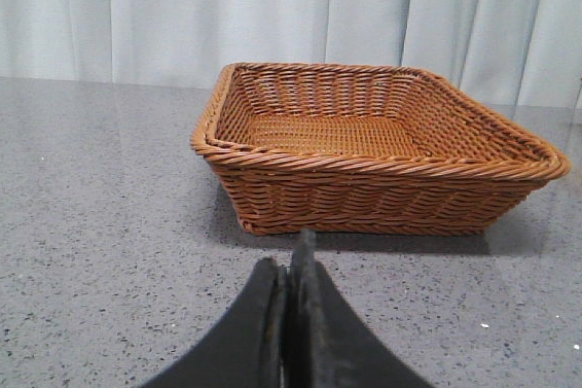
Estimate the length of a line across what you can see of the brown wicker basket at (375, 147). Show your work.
Actual size ≈ 23.8 cm
Edge pixels: (193, 149), (557, 149)
Size in the image = 557 − 193 = 364 px
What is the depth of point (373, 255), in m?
0.325
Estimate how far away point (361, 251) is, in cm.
33.0
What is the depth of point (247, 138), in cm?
48.4
